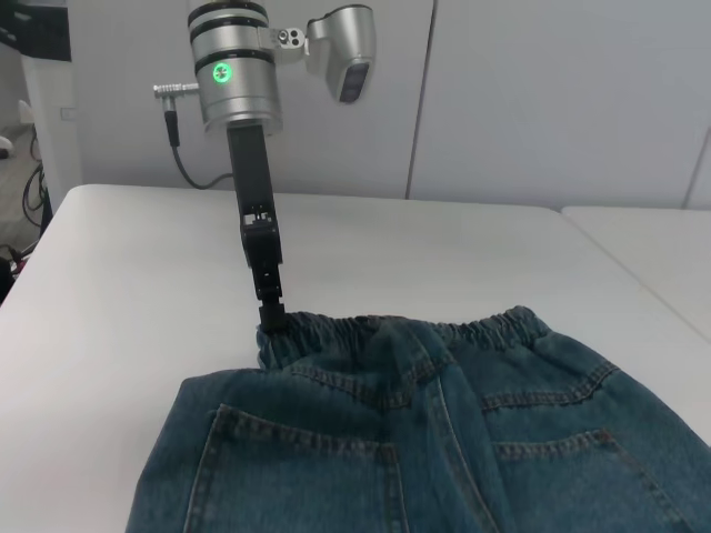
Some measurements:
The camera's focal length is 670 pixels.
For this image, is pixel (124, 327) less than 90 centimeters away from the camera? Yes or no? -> yes
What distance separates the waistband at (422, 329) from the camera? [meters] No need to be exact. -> Maybe 0.48 meters.
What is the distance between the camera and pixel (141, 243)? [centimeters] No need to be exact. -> Somewhere near 63 centimeters.
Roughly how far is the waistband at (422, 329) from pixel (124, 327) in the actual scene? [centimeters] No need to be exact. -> That's roughly 22 centimeters.
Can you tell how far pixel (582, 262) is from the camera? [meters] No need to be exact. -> The camera is 0.71 meters from pixel (582, 262).
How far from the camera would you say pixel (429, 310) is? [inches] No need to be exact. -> About 23 inches from the camera.
